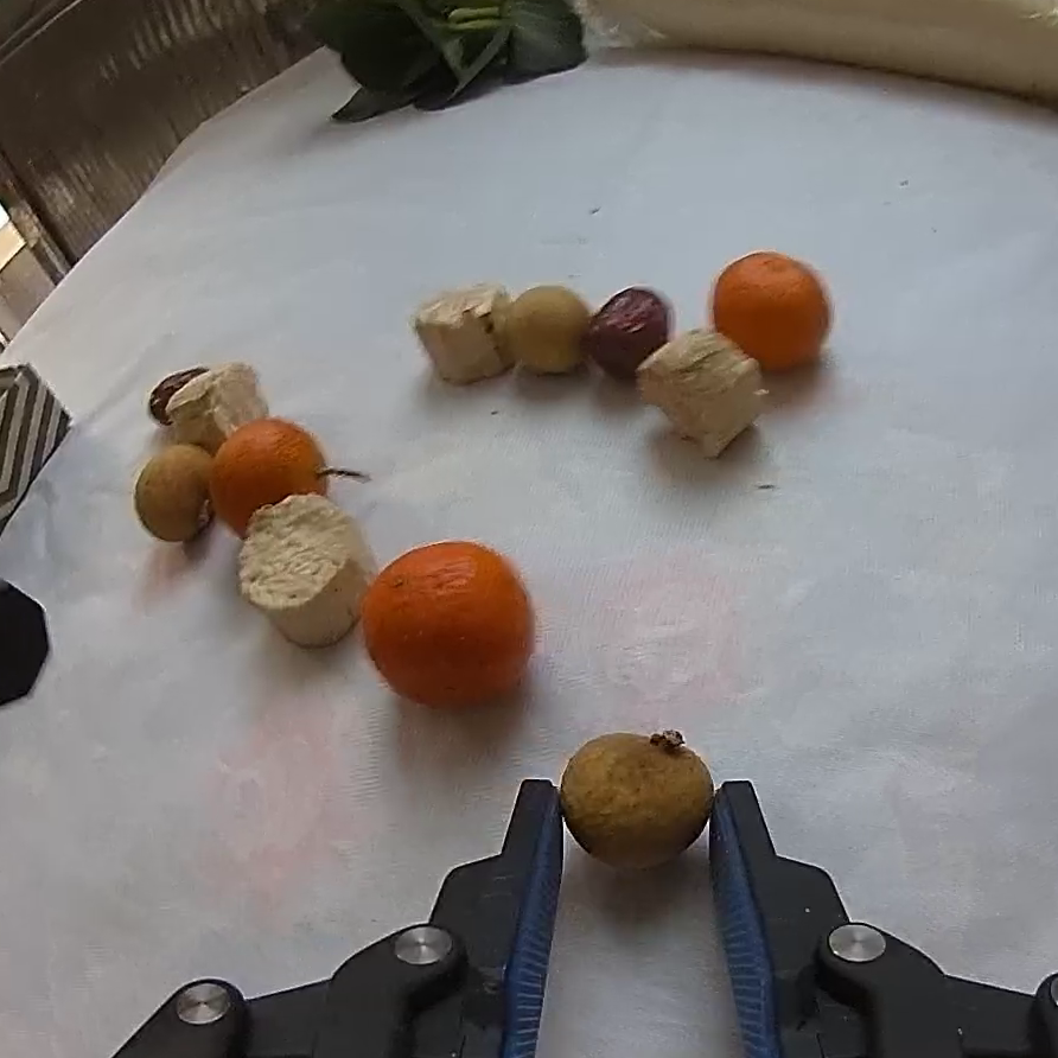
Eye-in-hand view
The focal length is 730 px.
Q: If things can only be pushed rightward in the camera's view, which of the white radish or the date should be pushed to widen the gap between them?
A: The white radish.
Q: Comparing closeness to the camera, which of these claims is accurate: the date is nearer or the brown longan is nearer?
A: The brown longan is nearer.
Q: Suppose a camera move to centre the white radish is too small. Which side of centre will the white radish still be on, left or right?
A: Right.
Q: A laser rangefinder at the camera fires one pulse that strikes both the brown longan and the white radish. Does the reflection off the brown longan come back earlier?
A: Yes.
